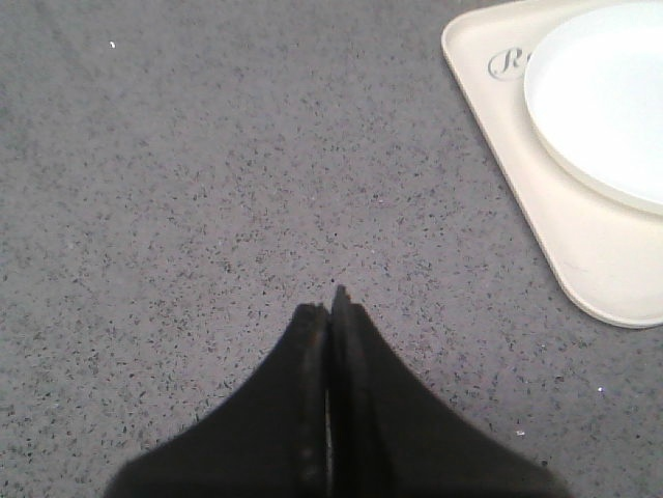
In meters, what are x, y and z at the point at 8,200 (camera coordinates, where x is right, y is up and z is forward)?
(-0.231, 0.018, 0.365)

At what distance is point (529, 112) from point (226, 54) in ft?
0.831

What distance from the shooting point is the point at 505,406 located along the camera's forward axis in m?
0.248

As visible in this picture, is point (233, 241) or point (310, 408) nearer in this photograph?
point (310, 408)

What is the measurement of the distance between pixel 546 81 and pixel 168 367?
0.314 m

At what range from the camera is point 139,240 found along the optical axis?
331mm

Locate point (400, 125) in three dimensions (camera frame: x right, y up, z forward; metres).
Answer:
(0.049, 0.073, 0.366)

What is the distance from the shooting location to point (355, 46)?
1.396 ft

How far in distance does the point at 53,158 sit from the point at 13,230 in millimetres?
67

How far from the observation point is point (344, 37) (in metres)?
0.434

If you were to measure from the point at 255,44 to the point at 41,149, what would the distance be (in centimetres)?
19.1

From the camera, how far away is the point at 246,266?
310 mm

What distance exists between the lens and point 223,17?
0.471m

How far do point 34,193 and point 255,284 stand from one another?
188 millimetres

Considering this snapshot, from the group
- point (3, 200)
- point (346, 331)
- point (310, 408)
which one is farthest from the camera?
point (3, 200)

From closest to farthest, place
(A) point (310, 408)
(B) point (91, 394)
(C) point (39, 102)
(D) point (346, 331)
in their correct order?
(A) point (310, 408) < (D) point (346, 331) < (B) point (91, 394) < (C) point (39, 102)

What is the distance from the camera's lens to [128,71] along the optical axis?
43.8 cm

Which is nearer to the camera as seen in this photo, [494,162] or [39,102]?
[494,162]

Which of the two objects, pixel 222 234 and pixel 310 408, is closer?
pixel 310 408

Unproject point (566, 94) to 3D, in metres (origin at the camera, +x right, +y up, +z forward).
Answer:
(0.164, 0.092, 0.359)

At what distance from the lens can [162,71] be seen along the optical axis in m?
0.434

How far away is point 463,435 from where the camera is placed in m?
0.069

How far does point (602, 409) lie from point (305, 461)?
0.230 m
